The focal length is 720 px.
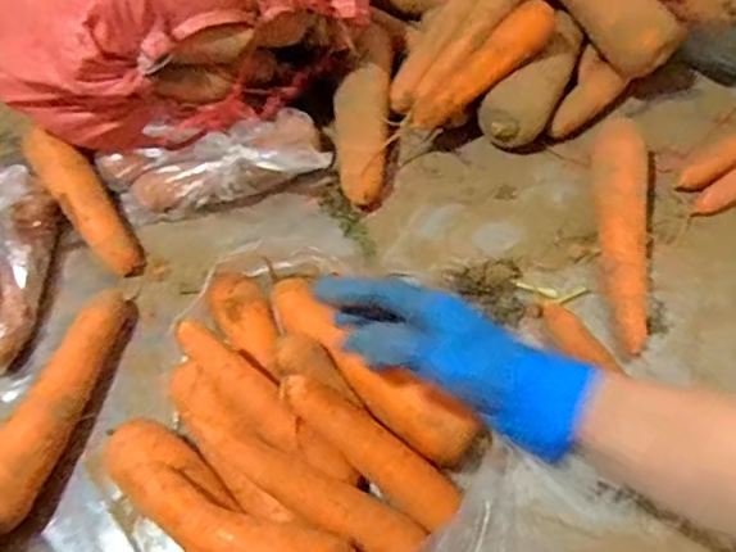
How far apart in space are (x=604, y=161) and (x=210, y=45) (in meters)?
0.36

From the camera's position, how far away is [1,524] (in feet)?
1.60

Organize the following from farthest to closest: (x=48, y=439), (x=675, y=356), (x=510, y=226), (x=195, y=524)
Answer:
(x=510, y=226) → (x=675, y=356) → (x=48, y=439) → (x=195, y=524)

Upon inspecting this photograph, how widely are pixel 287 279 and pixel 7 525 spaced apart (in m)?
0.27

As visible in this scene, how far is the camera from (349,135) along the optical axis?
673mm

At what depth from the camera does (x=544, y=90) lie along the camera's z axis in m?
0.67

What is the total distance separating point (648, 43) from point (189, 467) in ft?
1.81

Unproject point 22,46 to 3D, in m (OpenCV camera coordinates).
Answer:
(-0.277, -0.183, 0.574)

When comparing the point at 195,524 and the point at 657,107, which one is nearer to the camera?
the point at 195,524

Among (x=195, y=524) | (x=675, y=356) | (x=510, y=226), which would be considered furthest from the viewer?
(x=510, y=226)

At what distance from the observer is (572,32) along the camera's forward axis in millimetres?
716

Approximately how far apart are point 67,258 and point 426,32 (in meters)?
0.42

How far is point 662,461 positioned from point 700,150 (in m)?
0.41

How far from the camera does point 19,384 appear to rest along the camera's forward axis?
59.2 cm

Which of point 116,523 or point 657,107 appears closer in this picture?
point 116,523

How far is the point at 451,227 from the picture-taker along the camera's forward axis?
66.7cm

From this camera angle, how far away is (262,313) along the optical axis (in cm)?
57.5

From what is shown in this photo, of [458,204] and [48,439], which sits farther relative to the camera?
[458,204]

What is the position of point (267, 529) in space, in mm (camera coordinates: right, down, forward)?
(-63, 158, 446)

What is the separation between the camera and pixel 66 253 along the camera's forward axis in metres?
0.65

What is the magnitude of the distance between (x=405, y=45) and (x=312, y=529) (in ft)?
1.66

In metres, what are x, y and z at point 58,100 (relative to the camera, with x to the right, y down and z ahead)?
(-0.254, -0.144, 0.587)

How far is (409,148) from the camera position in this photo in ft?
2.35
